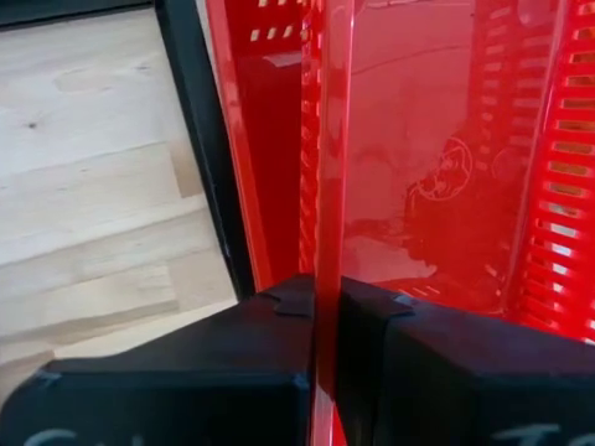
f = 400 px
[INFO] sensor-to-point at (228,164) distance: 33.2 centimetres.
[INFO] less depth (the point at (448,118) vs the point at (47,284)): The point at (448,118).
[INFO] estimated 3D distance, the point at (228,164) to the point at (278,124): 17.1 centimetres.
[INFO] range to the point at (278,124): 16.9 centimetres.
[INFO] viewer distance to the point at (392,319): 6.1 centimetres.
[INFO] the point at (440,174) z distance from camera: 20.7 centimetres.
